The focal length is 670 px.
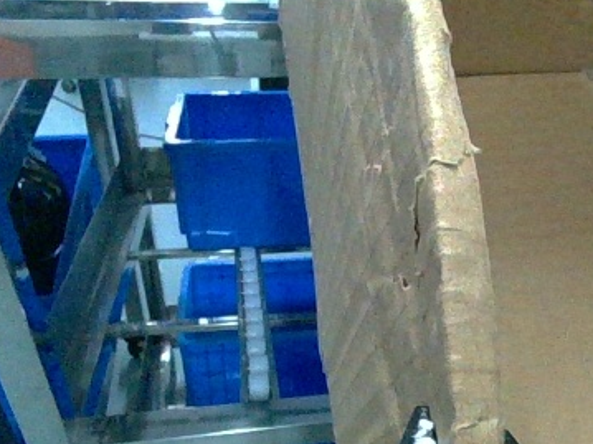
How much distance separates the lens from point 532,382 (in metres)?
0.26

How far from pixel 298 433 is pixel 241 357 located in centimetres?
13.2

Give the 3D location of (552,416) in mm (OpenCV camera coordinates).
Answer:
(103, 78, 251)

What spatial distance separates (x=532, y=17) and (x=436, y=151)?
24.5 cm

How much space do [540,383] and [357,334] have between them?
0.480 ft

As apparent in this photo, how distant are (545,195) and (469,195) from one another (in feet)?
0.78

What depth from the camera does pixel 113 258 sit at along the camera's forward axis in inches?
40.38

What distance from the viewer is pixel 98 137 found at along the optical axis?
114.8cm

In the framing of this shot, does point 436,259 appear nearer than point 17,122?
Yes

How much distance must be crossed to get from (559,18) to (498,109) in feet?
0.16

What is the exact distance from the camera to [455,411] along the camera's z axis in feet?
0.24

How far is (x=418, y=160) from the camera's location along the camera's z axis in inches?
3.48

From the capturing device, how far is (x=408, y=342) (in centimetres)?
9.5

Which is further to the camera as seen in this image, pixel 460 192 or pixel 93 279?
pixel 93 279

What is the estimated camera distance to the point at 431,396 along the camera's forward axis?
0.08 meters

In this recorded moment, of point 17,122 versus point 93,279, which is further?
point 93,279

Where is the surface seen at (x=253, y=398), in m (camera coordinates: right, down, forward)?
(-0.047, 0.196, 0.735)

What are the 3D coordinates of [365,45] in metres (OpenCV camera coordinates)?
(0.013, -0.032, 0.122)

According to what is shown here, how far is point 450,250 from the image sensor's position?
0.260 feet

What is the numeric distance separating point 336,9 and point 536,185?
18.3 cm

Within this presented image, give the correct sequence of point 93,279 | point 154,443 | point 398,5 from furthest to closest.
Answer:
point 93,279, point 154,443, point 398,5

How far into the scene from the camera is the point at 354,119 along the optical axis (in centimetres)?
13.4

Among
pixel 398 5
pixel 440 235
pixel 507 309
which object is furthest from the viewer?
pixel 507 309
